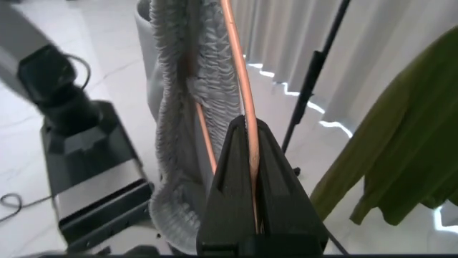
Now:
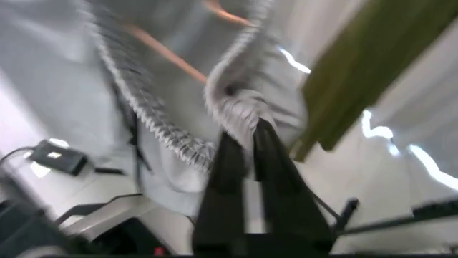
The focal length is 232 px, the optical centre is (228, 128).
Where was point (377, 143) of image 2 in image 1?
[457, 244]
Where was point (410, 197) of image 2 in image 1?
out of view
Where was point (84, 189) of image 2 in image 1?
hidden
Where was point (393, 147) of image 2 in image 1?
out of view
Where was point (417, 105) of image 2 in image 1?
out of view
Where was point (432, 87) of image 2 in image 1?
out of view
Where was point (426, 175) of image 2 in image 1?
out of view
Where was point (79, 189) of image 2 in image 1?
hidden
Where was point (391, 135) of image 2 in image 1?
out of view
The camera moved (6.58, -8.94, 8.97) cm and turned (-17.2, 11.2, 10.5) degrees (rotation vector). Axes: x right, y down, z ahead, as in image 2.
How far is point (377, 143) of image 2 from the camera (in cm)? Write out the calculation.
In image 1: (457, 244)
Lens distortion: too large to triangulate
Depth ~ 125.7 cm
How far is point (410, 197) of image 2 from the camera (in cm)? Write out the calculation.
In image 1: out of view, so can't triangulate
Depth ~ 113.2 cm
